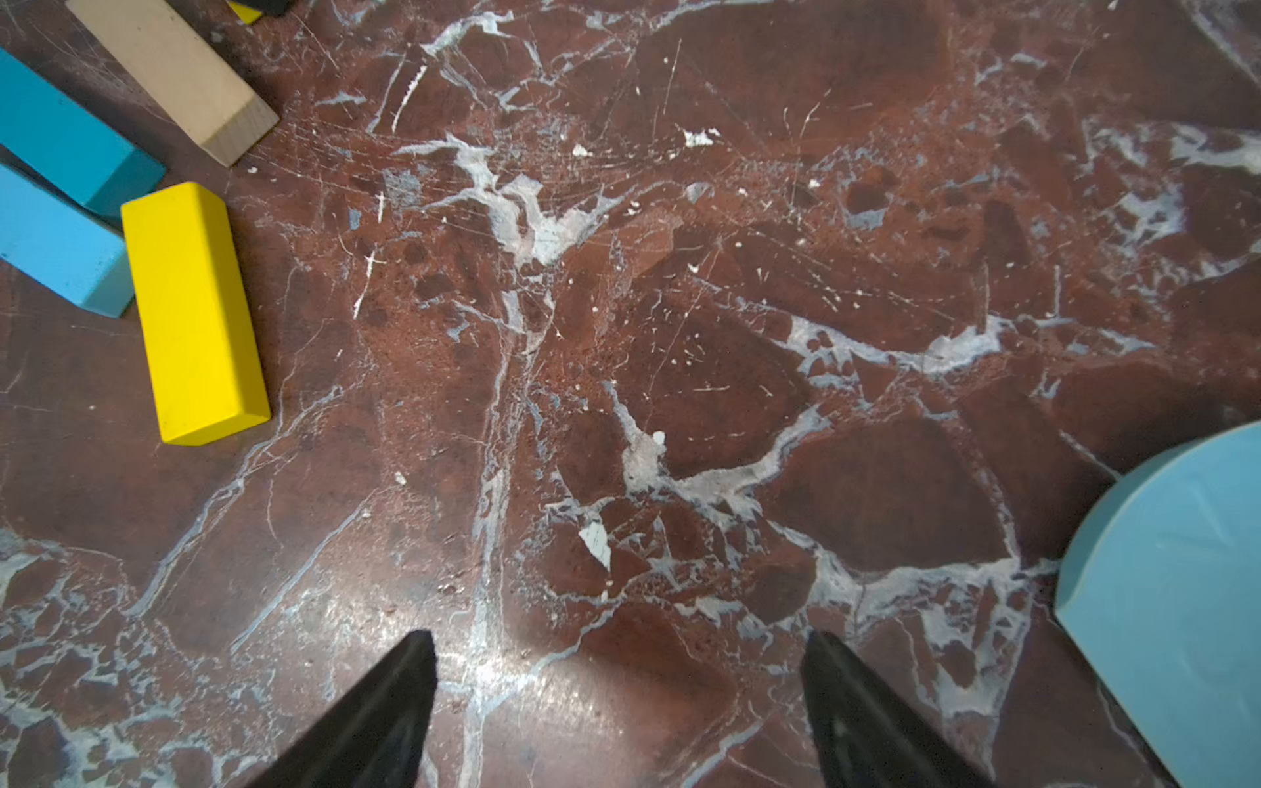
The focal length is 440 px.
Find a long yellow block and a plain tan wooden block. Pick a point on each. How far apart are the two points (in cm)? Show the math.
Long yellow block: at (186, 274), depth ≈ 16.7 cm
Plain tan wooden block: at (207, 100), depth ≈ 17.8 cm
Gap across the image ≈ 6.9 cm
Depth gap = 17.8 - 16.7 = 1.1 cm
Total distance = sqrt(gap across the image^2 + depth gap^2) = sqrt(6.9^2 + 1.1^2) = 7.0 cm
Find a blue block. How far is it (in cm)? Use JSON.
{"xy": [94, 162], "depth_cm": 17.4}
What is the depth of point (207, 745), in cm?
15.6
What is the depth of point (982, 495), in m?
0.17
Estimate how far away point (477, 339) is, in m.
0.18
